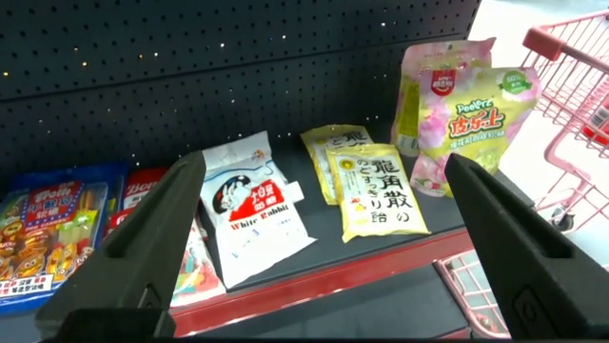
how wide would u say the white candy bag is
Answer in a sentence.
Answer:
The white candy bag has a width of 0.124 m.
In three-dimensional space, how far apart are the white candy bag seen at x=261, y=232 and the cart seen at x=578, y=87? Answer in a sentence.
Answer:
The distance separating the white candy bag seen at x=261, y=232 and the cart seen at x=578, y=87 is roughly 0.496 m.
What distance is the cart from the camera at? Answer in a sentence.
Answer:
Looking through the camera, the cart is about 0.441 m away.
